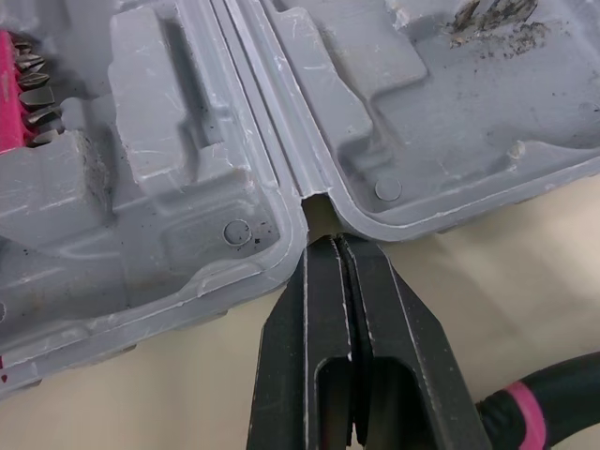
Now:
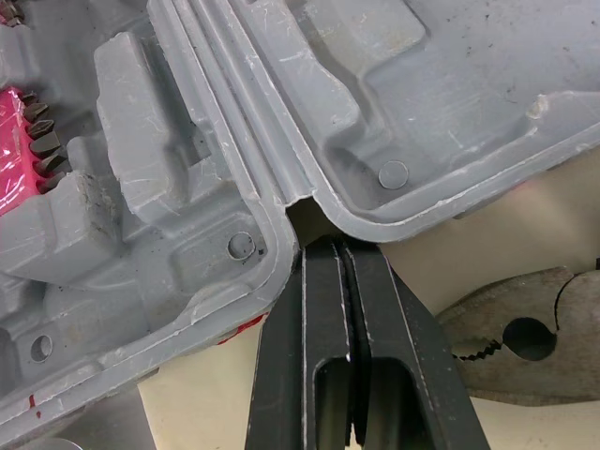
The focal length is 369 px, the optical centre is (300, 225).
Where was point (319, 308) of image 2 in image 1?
on the gripper
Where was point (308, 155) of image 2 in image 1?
moved
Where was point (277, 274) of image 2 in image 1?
moved
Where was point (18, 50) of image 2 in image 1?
out of view
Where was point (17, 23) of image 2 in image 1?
out of view
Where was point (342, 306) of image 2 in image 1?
on the gripper
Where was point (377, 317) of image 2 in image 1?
on the gripper
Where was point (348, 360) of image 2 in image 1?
on the gripper
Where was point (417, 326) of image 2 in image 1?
on the gripper
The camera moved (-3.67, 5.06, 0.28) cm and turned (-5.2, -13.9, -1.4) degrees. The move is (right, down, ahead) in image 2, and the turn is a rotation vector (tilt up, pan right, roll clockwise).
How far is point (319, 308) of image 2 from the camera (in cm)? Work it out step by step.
Match in image 1: it moves with the camera, so can't triangulate
Depth ≈ 6.4 cm
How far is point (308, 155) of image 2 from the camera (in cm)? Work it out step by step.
Match in image 1: it moved, so can't triangulate
Depth ≈ 8.6 cm
